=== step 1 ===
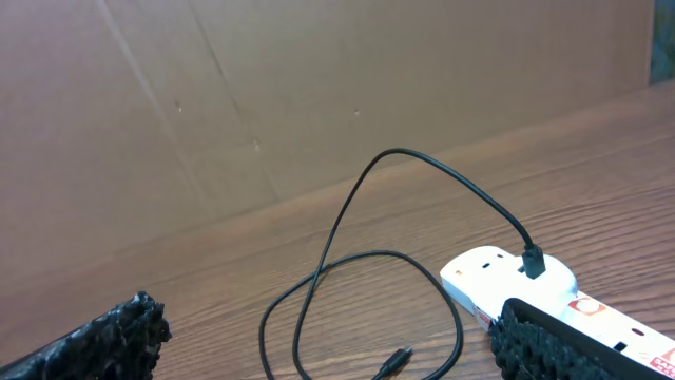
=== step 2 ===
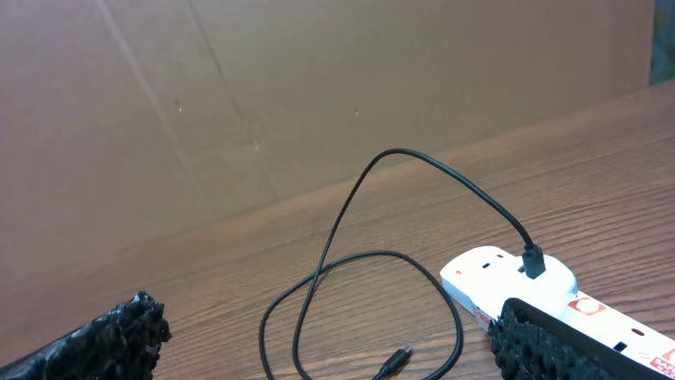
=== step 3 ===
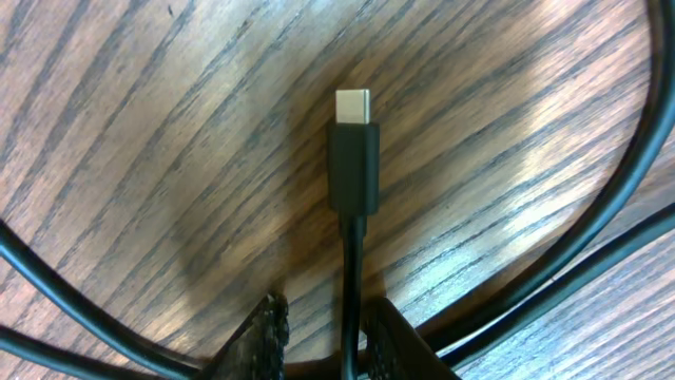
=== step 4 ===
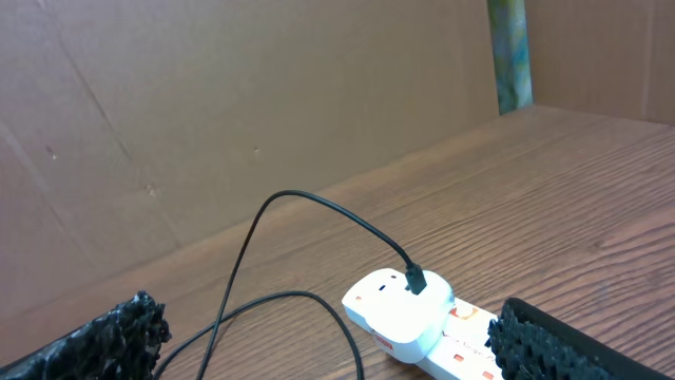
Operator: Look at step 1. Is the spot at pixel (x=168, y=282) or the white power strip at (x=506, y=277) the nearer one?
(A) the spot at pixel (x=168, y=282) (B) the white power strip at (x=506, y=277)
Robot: B
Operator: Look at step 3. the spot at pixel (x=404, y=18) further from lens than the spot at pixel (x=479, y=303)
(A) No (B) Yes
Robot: A
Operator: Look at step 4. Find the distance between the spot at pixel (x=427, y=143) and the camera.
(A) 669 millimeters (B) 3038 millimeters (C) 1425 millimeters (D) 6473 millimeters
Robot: A
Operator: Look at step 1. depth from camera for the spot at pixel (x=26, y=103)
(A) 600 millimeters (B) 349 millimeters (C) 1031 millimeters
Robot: A
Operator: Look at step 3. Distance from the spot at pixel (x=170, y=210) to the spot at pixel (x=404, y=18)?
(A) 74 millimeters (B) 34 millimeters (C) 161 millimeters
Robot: A
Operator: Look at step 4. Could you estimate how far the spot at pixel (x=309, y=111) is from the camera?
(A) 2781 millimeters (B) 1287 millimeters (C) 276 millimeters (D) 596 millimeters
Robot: D
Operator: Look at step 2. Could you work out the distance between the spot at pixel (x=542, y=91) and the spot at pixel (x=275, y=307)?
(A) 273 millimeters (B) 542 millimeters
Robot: B
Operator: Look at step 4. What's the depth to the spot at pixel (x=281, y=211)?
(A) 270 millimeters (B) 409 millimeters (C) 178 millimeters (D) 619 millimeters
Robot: D
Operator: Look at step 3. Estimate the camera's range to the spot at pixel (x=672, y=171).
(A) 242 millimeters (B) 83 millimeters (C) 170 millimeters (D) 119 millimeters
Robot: B
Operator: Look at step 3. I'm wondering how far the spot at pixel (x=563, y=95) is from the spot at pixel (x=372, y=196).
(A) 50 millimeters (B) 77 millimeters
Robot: A
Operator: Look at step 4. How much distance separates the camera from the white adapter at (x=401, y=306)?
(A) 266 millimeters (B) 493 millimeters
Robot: A
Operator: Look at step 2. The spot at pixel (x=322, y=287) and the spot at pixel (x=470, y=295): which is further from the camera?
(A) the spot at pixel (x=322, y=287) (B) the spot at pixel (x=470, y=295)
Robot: A
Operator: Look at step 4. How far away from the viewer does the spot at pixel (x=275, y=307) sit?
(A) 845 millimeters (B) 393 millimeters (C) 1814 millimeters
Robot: B
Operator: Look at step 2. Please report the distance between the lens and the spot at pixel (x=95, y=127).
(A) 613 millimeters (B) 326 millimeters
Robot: A
